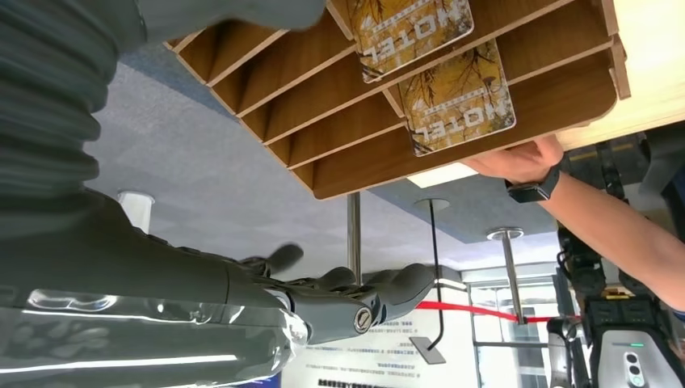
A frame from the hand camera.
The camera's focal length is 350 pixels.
Checking: how far is the surface at (572, 119) from my camera right now in cm? Round it. Spell it out.
seventeen centimetres
Checking: how far is the surface at (491, 82) from my camera right now in cm? Round it. Spell it out.
sixteen centimetres
Checking: how far is the surface at (549, 187) from my camera right now in cm? Round it. Spell it out.
forty-six centimetres
Checking: how far is the surface at (581, 196) from my camera right now in cm? Round it. Spell it out.
forty-nine centimetres
Checking: how far is the surface at (624, 192) from my camera right now in cm? Round it. Spell it out.
two hundred two centimetres
